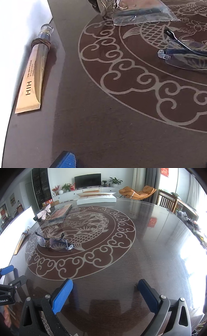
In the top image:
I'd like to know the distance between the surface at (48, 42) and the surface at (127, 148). 17.4 cm.
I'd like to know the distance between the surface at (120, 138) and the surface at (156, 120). 3.4 cm.
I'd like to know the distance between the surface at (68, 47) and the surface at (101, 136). 14.3 cm.
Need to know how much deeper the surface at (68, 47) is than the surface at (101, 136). 9.7 cm.
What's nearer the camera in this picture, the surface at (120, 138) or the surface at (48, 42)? The surface at (120, 138).
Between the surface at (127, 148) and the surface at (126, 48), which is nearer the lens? The surface at (127, 148).
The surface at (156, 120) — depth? 12.6 cm.
